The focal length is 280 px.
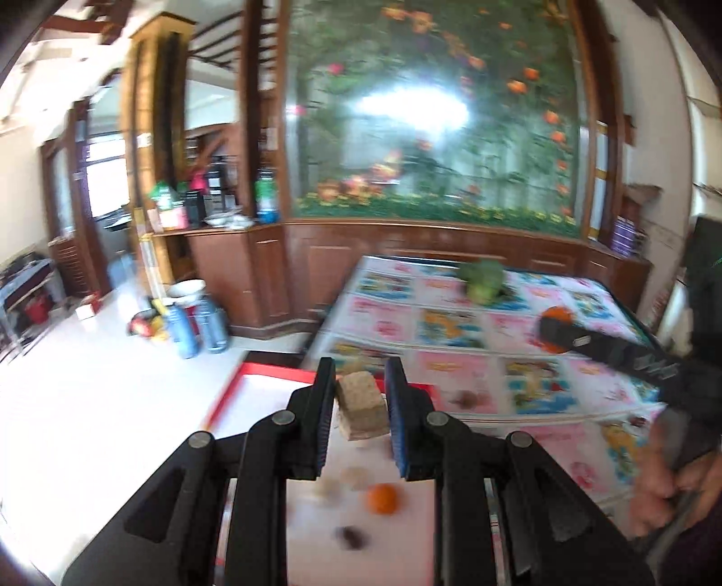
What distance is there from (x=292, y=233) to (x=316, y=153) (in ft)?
1.540

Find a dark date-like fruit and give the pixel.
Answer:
(352,537)

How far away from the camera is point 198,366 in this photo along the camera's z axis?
4.672 feet

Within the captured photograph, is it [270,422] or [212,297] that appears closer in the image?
[270,422]

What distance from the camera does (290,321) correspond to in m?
1.721

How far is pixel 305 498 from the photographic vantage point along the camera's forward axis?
0.203 meters

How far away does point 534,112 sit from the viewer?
101.9cm

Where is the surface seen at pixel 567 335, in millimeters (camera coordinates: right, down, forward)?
(121, 22, 126)

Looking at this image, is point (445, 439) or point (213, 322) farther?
point (213, 322)

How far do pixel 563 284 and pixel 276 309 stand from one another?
1.490 metres

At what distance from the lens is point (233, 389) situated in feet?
1.064

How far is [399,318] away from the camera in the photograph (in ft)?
1.744

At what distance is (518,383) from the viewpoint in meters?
0.357

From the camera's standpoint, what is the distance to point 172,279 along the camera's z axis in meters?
1.699

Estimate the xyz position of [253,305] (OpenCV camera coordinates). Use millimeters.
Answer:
(-618, 52, 1561)

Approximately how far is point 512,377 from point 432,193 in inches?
47.32

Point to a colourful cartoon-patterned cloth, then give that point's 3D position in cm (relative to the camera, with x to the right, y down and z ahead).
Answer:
(451, 325), at (17.8, 5.4, 50.7)

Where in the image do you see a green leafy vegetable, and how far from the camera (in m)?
[485, 280], 0.545 m

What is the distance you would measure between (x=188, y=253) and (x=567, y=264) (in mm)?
2598

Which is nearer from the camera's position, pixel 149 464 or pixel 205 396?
pixel 149 464
